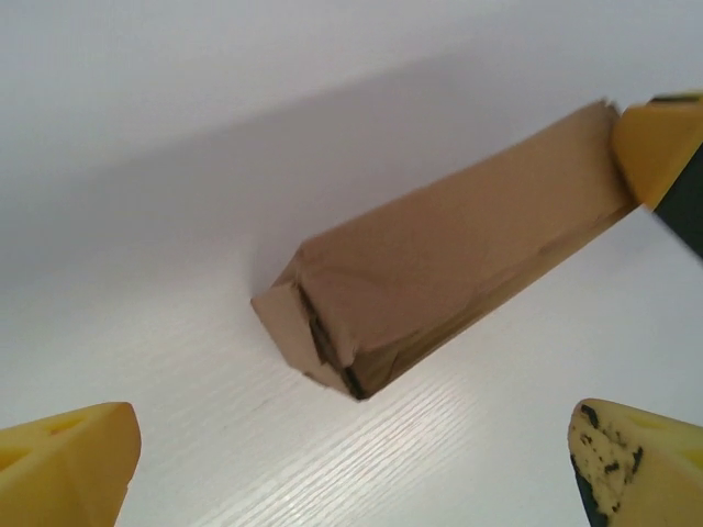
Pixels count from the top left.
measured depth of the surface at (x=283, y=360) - 21.9cm
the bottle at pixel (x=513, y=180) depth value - bottle not visible
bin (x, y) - not in the image
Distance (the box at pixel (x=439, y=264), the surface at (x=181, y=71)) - 16.8cm
